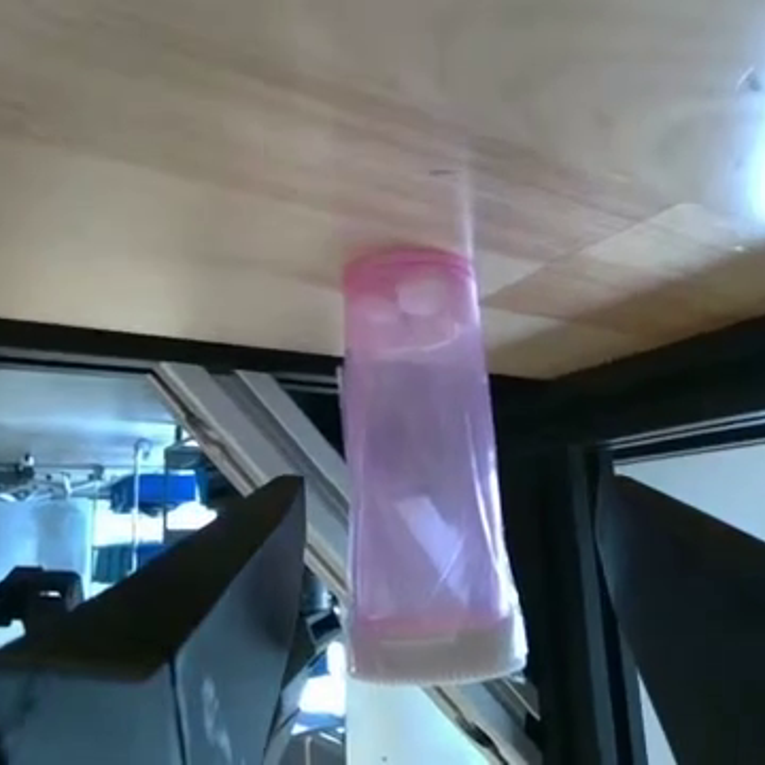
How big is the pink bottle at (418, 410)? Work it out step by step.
Physical span ≈ 6.3 cm
Edge pixels: (406, 250), (439, 682)
Apparent span = √((439 - 406)² + (682 - 250)²) = 433 px
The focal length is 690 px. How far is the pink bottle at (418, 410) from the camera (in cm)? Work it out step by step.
Distance = focal length · physical span / apparent span = 690 · 6.3 / 433 = 10.0 cm
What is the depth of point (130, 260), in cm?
11.2
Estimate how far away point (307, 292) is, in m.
0.131
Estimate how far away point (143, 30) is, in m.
0.061
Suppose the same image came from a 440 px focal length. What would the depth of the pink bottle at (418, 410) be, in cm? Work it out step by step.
Distance = focal length · physical span / apparent span = 440 · 6.3 / 433 = 6.4 cm
